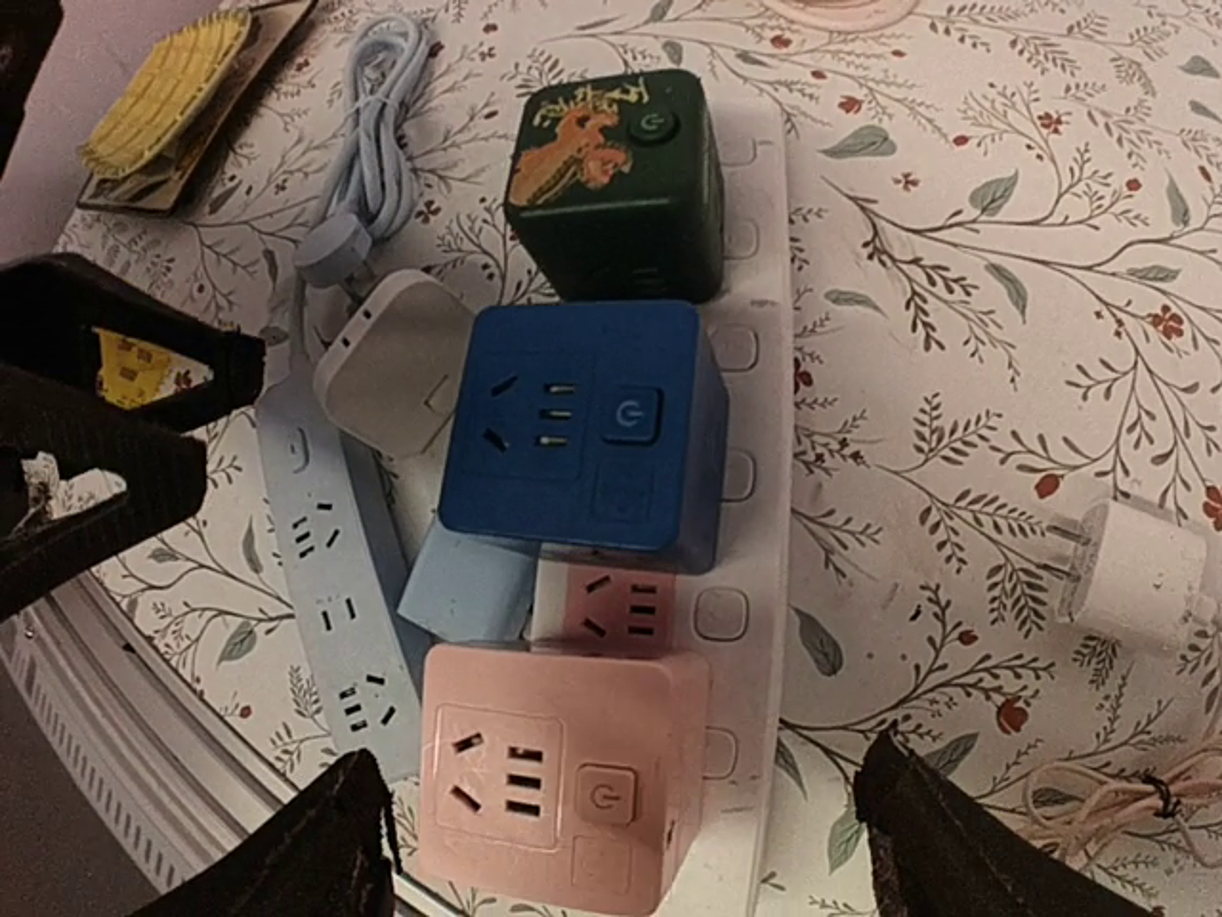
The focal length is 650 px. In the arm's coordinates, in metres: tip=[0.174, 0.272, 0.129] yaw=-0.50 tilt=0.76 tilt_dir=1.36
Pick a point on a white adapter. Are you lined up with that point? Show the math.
White adapter: at (392, 356)
Spot straight below the gripper: (664, 753)
Offset right in the image ~ -0.103 m
Offset up in the image ~ 0.122 m
Image right, in the arm's axes = (cos(yaw), sin(yaw)) = (cos(-0.50), sin(-0.50)) = (0.878, -0.479)
Image up, in the arm's axes = (-sin(yaw), cos(yaw)) = (0.479, 0.878)
Move = offset right * image right + offset up * image up = -0.103 * (0.878, -0.479) + 0.122 * (0.479, 0.878) = (-0.032, 0.156) m
New position = tip + move = (0.174, 0.272) + (-0.032, 0.156) = (0.142, 0.428) m
Length of the move = sqrt((-0.032)**2 + 0.156**2) = 0.159 m
Lined up (within 0.02 m)? 0.159 >= 0.02, so no
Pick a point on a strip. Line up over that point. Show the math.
Strip: at (749, 574)
Spot straight below the gripper: (664, 753)
Offset right in the image ~ 0.015 m
Offset up in the image ~ 0.042 m
Image right, in the arm's axes = (cos(yaw), sin(yaw)) = (cos(-0.50), sin(-0.50)) = (0.878, -0.479)
Image up, in the arm's axes = (-sin(yaw), cos(yaw)) = (0.479, 0.878)
Move = offset right * image right + offset up * image up = 0.015 * (0.878, -0.479) + 0.042 * (0.479, 0.878) = (0.033, 0.030) m
New position = tip + move = (0.174, 0.272) + (0.033, 0.030) = (0.207, 0.302) m
Length of the move = sqrt(0.033**2 + 0.030**2) = 0.045 m
Already lined up (within 0.02 m)? 0.045 >= 0.02, so no
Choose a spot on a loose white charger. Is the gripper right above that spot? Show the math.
Loose white charger: at (1138, 574)
Spot straight below the gripper: (664, 753)
Offset right in the image ~ 0.140 m
Offset up in the image ~ 0.029 m
Image right, in the arm's axes = (cos(yaw), sin(yaw)) = (cos(-0.50), sin(-0.50)) = (0.878, -0.479)
Image up, in the arm's axes = (-sin(yaw), cos(yaw)) = (0.479, 0.878)
Move = offset right * image right + offset up * image up = 0.140 * (0.878, -0.479) + 0.029 * (0.479, 0.878) = (0.137, -0.042) m
New position = tip + move = (0.174, 0.272) + (0.137, -0.042) = (0.311, 0.230) m
Length of the move = sqrt(0.137**2 + (-0.042)**2) = 0.143 m
Lined up (within 0.02 m)? 0.143 >= 0.02, so no
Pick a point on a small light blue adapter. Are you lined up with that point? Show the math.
Small light blue adapter: at (468, 583)
Spot straight below the gripper: (664, 753)
Offset right in the image ~ -0.077 m
Offset up in the image ~ 0.042 m
Image right, in the arm's axes = (cos(yaw), sin(yaw)) = (cos(-0.50), sin(-0.50)) = (0.878, -0.479)
Image up, in the arm's axes = (-sin(yaw), cos(yaw)) = (0.479, 0.878)
Move = offset right * image right + offset up * image up = -0.077 * (0.878, -0.479) + 0.042 * (0.479, 0.878) = (-0.047, 0.074) m
New position = tip + move = (0.174, 0.272) + (-0.047, 0.074) = (0.127, 0.346) m
Length of the move = sqrt((-0.047)**2 + 0.074**2) = 0.088 m
Lined up (within 0.02 m)? 0.088 >= 0.02, so no
